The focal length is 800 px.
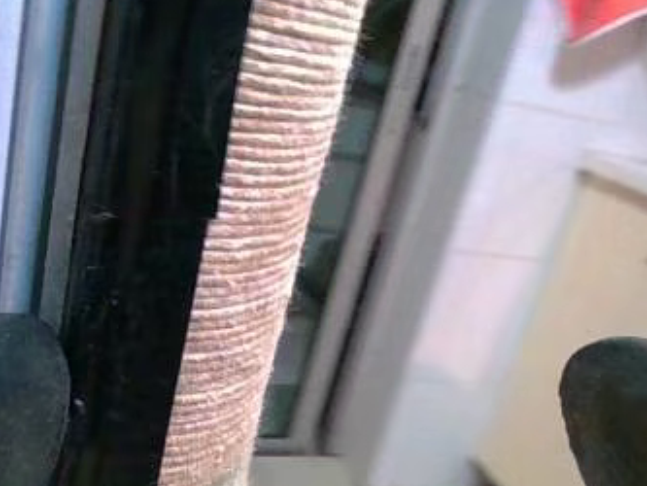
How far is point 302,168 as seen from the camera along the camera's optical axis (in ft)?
0.303

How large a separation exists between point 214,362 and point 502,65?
1174mm

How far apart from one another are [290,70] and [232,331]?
32 millimetres

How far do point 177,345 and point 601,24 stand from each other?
3.833ft

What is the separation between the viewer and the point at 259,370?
10.5 cm

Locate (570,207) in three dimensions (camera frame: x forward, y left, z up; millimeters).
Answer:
(1311, -391, 55)

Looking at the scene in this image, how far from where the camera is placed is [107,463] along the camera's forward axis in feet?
0.300

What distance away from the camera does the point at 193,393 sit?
0.095 meters

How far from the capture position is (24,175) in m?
0.088

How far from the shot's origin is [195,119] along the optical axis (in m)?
0.080

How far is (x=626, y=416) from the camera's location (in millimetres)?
88

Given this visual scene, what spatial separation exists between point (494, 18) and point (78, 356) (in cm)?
121.5

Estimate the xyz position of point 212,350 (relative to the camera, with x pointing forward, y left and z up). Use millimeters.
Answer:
(95, 14, -13)

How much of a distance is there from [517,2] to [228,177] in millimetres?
1190

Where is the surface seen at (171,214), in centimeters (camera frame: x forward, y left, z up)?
(8.3, 1.6, 0.3)

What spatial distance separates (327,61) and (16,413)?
0.050 m

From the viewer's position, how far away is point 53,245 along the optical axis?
90 millimetres

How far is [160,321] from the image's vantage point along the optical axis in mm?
87
